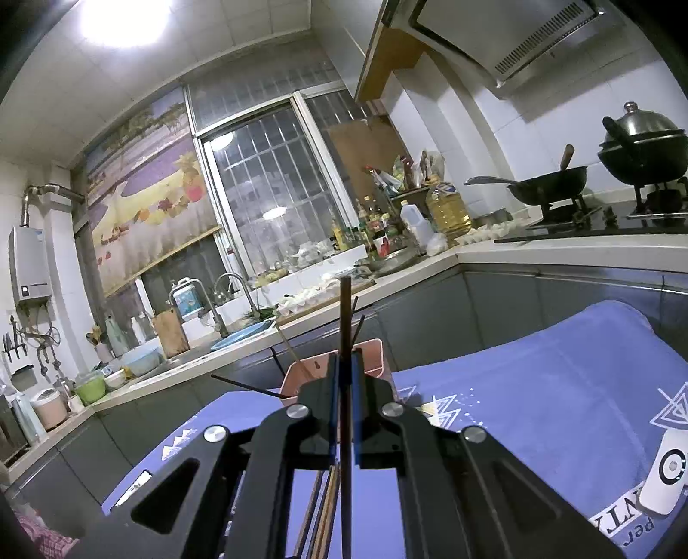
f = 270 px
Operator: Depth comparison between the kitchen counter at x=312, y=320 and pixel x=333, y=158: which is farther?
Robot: Pixel x=333, y=158
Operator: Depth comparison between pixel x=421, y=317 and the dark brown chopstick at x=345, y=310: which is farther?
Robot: Pixel x=421, y=317
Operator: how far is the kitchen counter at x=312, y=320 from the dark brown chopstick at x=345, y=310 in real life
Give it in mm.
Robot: 770 mm
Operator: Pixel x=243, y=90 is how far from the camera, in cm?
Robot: 132.9 cm
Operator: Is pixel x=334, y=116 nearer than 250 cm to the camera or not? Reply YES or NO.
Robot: YES
